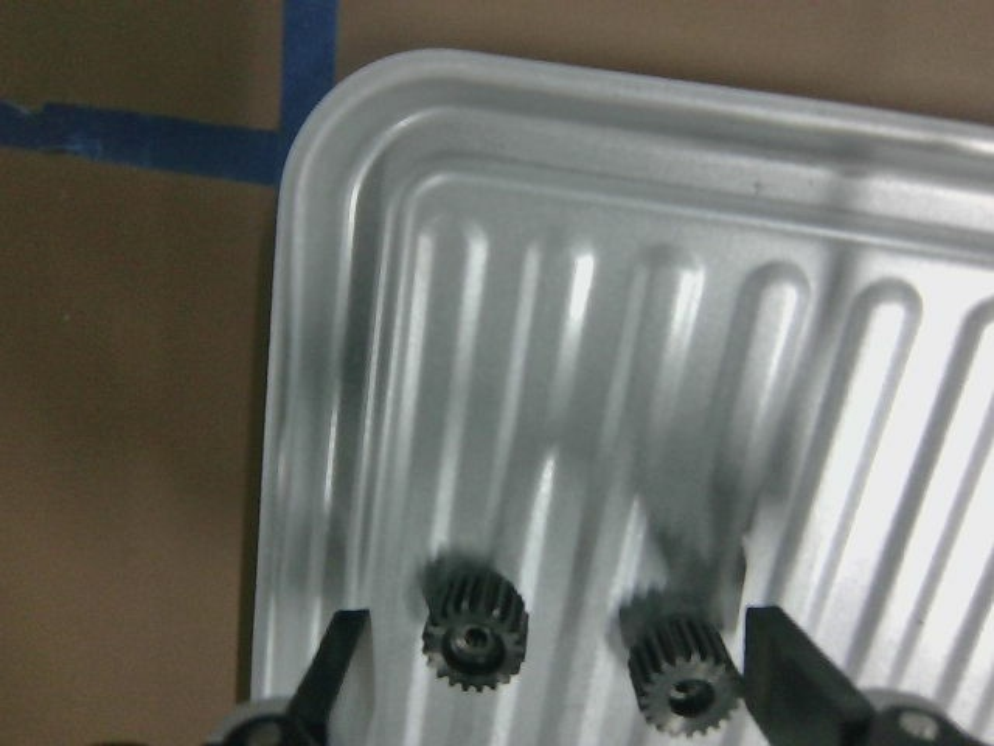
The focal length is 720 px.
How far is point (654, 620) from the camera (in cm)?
15.1
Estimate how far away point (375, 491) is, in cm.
15.1
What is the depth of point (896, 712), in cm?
10.4
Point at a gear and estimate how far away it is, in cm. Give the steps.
Pixel: (474, 637)
Endpoints: (427, 625), (526, 634)
Size in pixels = √((526 - 427)² + (634 - 625)²) = 99 px
Real size ≈ 2.0 cm
Distance from the camera = focal length · real size / size in pixels = 720 · 2.0 / 99 = 14.5 cm
